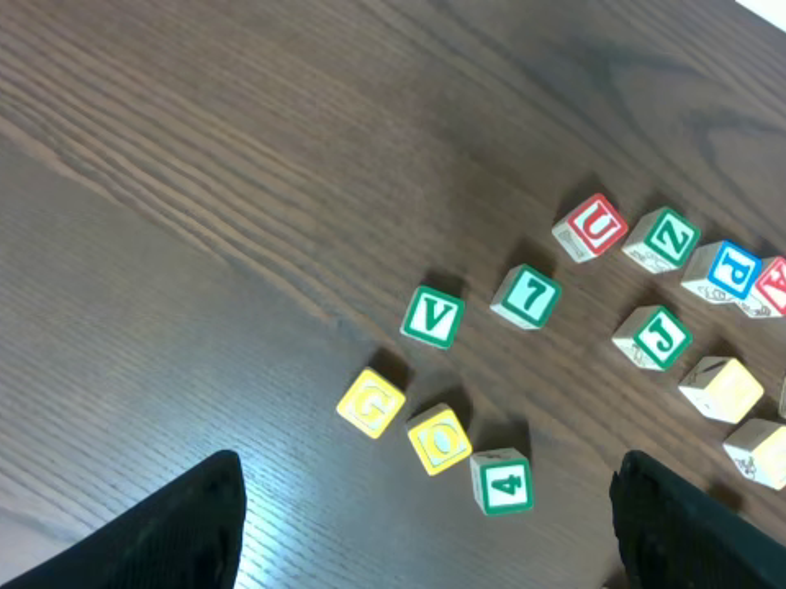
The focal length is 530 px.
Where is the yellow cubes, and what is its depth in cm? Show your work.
Location: (438, 437)
Opposite edges: (424, 413), (453, 464)
Size in the image = √((453 − 424)² + (464 − 413)²) = 59 px
True size ≈ 3.4 cm
Depth = focal length × true size / size in the image = 530 × 3.4 / 59 = 30.5 cm
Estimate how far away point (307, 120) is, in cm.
34.8
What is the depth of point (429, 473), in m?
0.338
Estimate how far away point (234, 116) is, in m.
0.344
